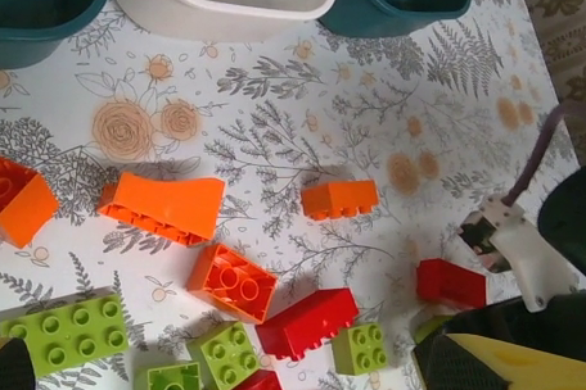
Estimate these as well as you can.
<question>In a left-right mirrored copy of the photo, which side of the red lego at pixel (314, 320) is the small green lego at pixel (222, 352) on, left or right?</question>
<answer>Right.</answer>
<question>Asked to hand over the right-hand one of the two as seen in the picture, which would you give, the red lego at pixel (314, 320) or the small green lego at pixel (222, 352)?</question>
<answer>The red lego.</answer>
